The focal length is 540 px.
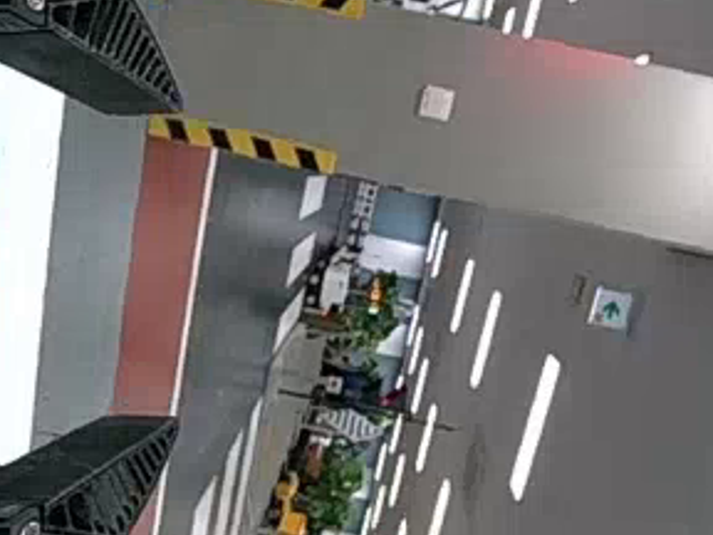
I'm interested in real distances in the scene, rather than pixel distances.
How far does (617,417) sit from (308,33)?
2759 millimetres

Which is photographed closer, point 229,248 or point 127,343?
point 127,343

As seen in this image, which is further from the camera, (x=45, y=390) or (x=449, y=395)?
(x=449, y=395)

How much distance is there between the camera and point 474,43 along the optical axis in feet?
6.967

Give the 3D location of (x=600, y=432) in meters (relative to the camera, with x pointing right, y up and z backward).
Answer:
(1.568, -1.058, -3.370)

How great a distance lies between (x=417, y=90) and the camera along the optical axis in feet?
7.111

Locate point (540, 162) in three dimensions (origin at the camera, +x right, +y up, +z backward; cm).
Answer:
(76.2, 43.5, -217.5)

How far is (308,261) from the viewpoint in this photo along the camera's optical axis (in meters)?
8.572

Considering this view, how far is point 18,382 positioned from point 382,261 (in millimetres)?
13028

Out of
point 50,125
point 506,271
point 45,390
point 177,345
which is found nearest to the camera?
point 50,125

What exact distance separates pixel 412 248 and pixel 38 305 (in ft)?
42.587

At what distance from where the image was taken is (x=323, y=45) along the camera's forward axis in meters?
2.166

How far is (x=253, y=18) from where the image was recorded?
216.7cm

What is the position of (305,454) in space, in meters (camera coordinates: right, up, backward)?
(-1.043, -3.899, -11.215)

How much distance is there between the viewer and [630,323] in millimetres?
3236

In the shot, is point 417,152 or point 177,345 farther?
point 177,345

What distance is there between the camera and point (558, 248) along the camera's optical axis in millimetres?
4870

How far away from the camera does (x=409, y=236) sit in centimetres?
1340.4

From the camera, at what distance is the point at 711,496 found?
2243 mm

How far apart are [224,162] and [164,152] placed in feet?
2.873

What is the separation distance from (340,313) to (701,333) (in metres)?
7.319

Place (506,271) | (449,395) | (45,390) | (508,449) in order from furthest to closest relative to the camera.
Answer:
(449,395) → (506,271) → (508,449) → (45,390)

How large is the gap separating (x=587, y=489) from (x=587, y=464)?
153 millimetres
